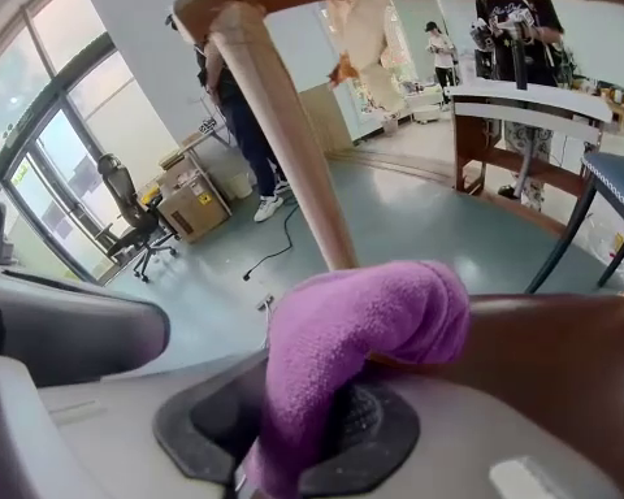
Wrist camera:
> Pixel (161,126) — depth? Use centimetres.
173 cm
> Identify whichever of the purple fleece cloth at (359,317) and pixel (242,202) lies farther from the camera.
pixel (242,202)
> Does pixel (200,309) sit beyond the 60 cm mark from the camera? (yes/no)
yes
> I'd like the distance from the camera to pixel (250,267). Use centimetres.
102 cm
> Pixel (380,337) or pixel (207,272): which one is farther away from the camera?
pixel (207,272)
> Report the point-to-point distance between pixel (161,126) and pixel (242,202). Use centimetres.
145 cm
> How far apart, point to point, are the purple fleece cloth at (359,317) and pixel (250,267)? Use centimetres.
102 cm
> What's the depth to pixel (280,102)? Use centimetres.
9 cm
